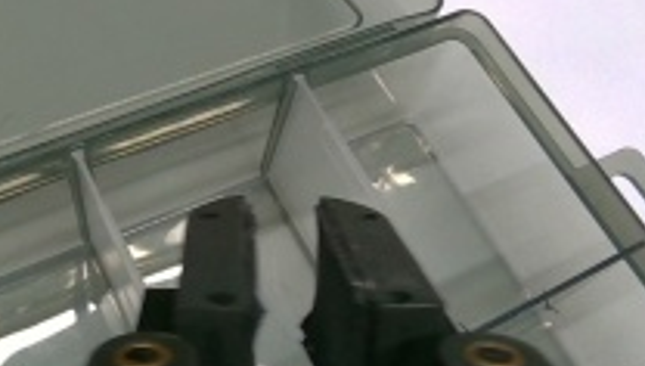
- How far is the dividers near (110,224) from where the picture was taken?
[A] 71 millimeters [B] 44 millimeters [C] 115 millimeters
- C
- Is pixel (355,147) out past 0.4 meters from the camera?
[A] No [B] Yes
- A
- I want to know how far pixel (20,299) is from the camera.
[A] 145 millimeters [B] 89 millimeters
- A
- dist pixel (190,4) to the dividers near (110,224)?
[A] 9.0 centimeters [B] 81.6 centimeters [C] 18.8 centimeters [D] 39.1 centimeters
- A
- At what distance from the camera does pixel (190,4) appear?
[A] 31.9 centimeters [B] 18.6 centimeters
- B
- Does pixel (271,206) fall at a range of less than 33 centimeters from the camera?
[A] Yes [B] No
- A
